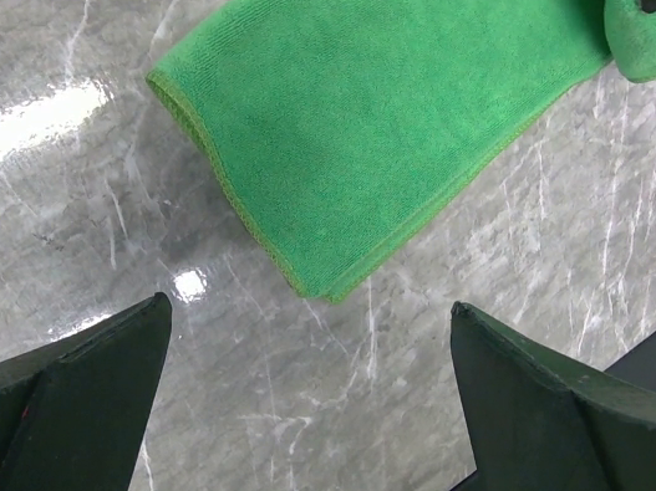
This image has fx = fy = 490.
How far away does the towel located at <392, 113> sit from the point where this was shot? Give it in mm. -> 261
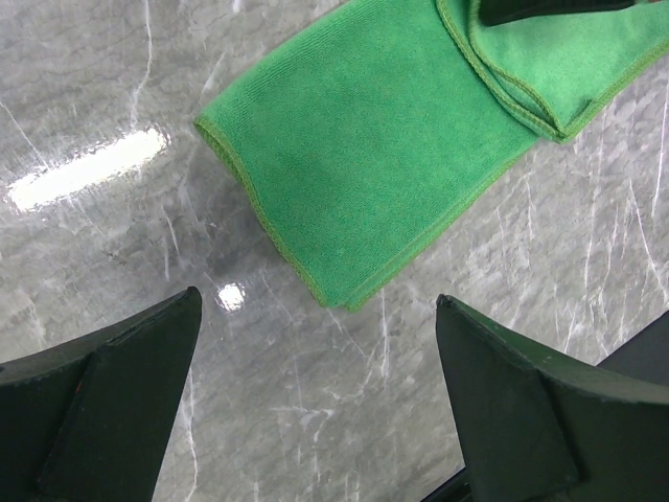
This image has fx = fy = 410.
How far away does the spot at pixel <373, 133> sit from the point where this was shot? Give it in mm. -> 250
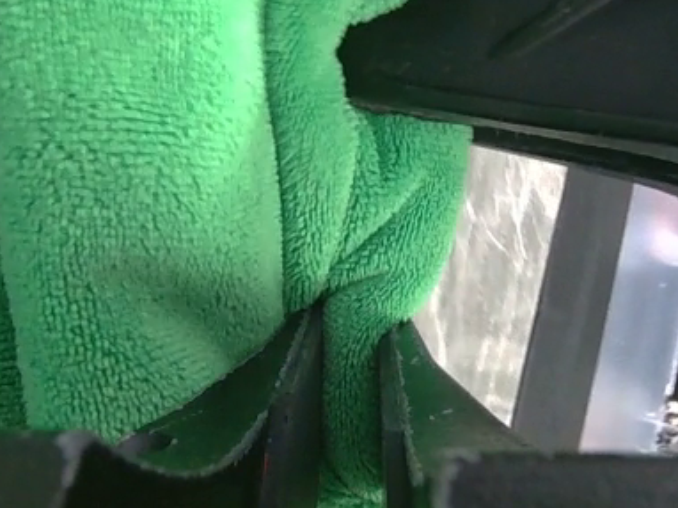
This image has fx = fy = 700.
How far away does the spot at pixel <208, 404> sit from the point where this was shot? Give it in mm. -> 92
